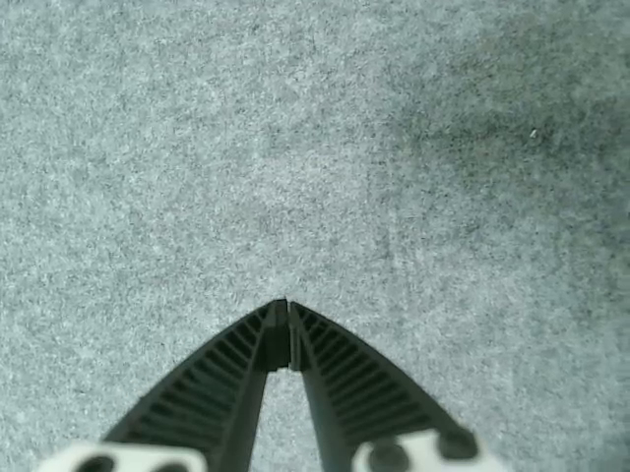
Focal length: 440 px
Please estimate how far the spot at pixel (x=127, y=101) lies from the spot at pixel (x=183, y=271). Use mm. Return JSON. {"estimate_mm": 108}
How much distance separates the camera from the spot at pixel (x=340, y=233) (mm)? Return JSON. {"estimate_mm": 239}
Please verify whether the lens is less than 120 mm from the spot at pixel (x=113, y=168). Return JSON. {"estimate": false}
